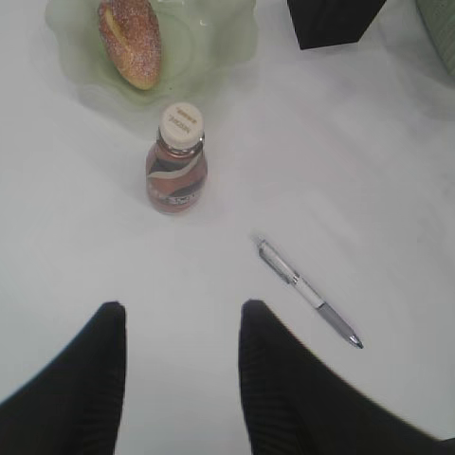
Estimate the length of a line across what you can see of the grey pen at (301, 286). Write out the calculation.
True span ~ 14.6 cm
Opposite edges: (253, 238), (361, 348)
Apparent span = sqrt((361 - 253)**2 + (348 - 238)**2) = 154 px
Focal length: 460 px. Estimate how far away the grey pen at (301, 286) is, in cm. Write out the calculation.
Distance = focal length * true span / apparent span = 460 * 14.6 / 154 = 43.6 cm
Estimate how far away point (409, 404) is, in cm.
44.7
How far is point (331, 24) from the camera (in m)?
0.509
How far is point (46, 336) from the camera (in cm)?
44.9
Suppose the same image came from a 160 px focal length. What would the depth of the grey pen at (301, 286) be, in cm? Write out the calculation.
Distance = focal length * true span / apparent span = 160 * 14.6 / 154 = 15.2 cm
